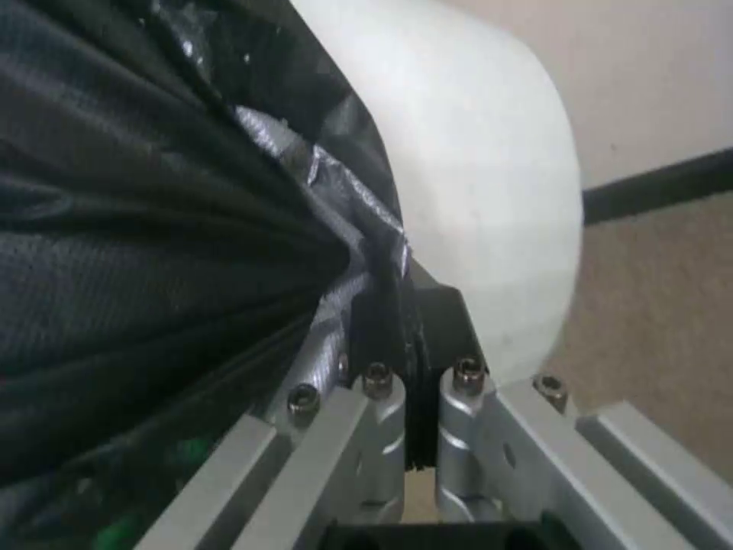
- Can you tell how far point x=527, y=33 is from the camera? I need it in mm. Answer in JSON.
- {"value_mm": 388}
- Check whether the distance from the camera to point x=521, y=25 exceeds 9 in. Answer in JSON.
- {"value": true}
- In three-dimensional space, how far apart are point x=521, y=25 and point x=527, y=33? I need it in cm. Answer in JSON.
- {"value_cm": 1}
